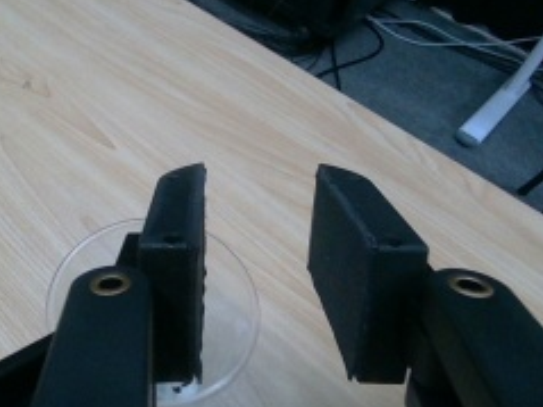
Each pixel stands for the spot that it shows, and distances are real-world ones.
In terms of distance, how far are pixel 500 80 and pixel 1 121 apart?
1.89 meters

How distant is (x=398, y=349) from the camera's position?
8.3 cm

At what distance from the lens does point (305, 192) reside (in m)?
0.35

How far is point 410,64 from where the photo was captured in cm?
180.5

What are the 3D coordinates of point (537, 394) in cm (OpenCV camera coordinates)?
(2.7, 2.0, 5.5)

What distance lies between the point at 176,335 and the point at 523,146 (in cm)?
173.8

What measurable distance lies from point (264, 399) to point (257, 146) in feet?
0.60

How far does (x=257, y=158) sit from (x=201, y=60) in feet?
0.41

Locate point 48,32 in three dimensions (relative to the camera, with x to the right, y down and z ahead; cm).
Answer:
(-19.2, -14.7, 40.1)

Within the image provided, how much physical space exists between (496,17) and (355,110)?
1742 mm

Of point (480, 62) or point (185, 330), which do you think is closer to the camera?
point (185, 330)

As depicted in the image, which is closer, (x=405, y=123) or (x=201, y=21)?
(x=201, y=21)

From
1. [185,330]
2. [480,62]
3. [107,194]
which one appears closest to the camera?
[185,330]

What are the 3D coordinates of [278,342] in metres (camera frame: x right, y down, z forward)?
(0.003, 0.074, 0.268)

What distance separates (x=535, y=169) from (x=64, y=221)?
1.55 metres

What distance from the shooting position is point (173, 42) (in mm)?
435

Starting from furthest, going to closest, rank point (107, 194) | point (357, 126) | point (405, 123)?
point (405, 123) → point (357, 126) → point (107, 194)

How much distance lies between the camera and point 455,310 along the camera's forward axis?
0.224 ft

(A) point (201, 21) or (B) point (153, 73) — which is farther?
(A) point (201, 21)

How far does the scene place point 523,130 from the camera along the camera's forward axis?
168.3 cm

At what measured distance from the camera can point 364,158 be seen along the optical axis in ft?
1.28

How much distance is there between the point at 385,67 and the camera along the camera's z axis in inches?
68.95

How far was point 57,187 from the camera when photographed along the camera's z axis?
297 millimetres
